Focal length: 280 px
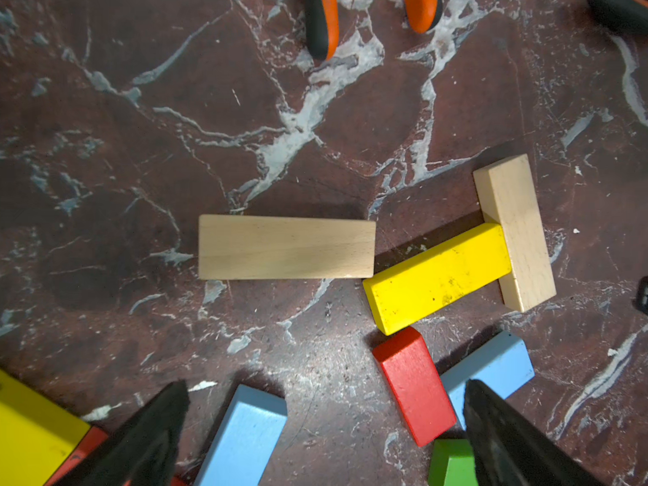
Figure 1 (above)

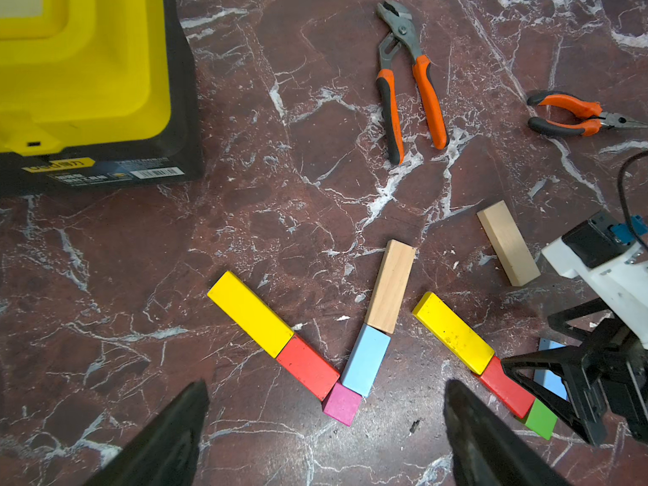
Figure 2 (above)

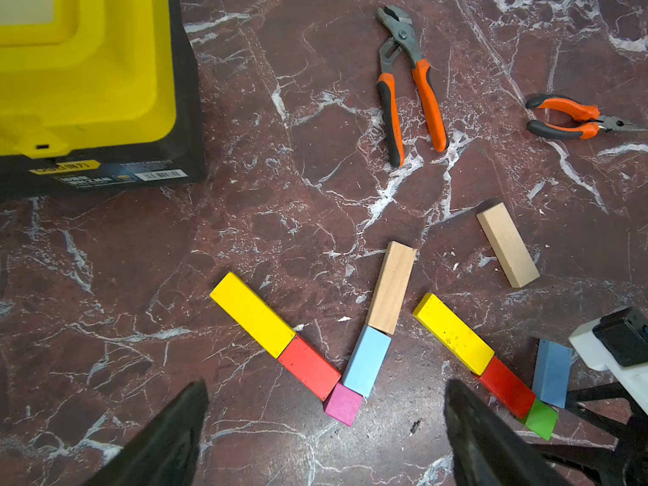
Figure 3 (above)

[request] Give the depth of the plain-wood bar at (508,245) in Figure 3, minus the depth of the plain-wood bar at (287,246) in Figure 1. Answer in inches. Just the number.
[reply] 7.3
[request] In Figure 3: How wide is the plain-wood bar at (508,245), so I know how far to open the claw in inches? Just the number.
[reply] 1.4
